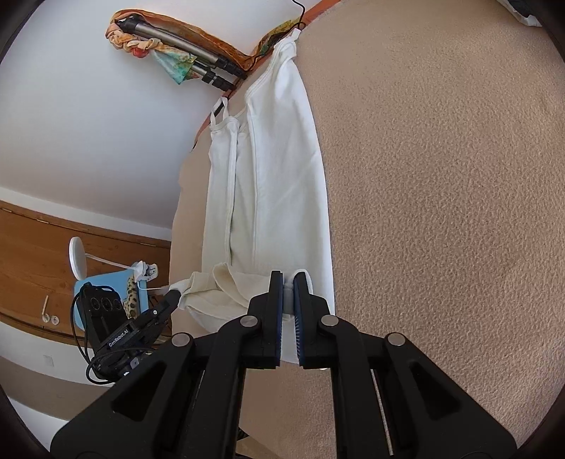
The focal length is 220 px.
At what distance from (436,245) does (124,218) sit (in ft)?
5.723

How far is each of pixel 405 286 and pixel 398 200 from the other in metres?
0.050

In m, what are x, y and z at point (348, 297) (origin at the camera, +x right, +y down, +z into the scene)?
(0.041, 0.047, 0.127)

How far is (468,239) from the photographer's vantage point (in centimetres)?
7.9

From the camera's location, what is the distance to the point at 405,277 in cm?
10.3

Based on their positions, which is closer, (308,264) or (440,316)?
(440,316)

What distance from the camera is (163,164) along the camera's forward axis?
75.5 cm

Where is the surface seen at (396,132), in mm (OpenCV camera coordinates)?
(74, -59, 120)

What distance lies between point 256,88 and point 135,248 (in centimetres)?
157.0

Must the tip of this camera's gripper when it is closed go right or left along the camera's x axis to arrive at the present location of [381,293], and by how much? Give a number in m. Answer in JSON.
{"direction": "right", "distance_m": 0.055}

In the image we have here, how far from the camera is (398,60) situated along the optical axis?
120 millimetres

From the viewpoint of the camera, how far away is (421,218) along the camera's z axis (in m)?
0.102

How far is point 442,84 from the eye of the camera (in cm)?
9.3

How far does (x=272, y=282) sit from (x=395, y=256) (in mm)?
69

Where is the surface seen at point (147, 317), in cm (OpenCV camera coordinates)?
(-15.4, 10.8, 19.4)

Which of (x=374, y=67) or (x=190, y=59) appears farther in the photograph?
(x=190, y=59)

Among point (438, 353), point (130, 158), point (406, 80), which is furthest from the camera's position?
point (130, 158)

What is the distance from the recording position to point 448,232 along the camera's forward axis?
3.50 inches

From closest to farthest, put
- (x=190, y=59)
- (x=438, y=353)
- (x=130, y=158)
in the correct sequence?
(x=438, y=353) → (x=190, y=59) → (x=130, y=158)

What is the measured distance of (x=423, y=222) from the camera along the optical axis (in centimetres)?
10.1

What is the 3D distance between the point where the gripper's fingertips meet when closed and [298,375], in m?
0.084

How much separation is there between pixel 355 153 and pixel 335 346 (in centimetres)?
12.4

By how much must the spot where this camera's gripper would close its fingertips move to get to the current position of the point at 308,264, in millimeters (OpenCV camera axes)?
(17, -6, 22)

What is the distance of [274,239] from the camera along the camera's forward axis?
187 millimetres

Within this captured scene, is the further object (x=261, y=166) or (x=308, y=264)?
(x=261, y=166)

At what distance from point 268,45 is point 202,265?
0.402 meters

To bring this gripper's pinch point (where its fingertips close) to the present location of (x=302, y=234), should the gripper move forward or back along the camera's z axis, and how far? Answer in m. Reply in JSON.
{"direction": "forward", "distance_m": 0.034}
